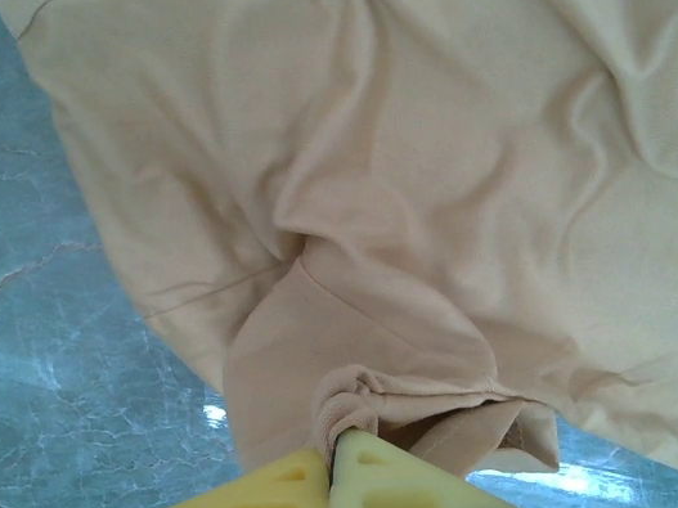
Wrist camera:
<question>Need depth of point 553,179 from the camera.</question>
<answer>roughly 179 millimeters</answer>
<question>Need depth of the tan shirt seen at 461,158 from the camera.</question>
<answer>roughly 180 millimeters</answer>
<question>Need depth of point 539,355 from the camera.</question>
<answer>roughly 185 millimeters</answer>
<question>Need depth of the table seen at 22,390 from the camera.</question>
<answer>roughly 205 millimeters</answer>
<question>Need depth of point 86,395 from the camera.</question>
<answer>roughly 204 millimeters</answer>
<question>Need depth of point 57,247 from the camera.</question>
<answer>roughly 199 millimeters</answer>
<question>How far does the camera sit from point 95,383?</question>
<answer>roughly 203 millimeters</answer>
